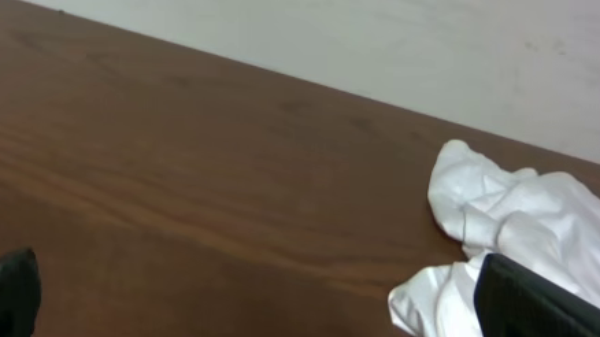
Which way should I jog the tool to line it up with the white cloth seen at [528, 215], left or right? right
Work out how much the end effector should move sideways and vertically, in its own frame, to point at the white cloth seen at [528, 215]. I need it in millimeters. right: 240, then down: 167
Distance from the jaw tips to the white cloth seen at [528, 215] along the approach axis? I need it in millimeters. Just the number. 255
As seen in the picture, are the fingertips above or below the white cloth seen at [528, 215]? below
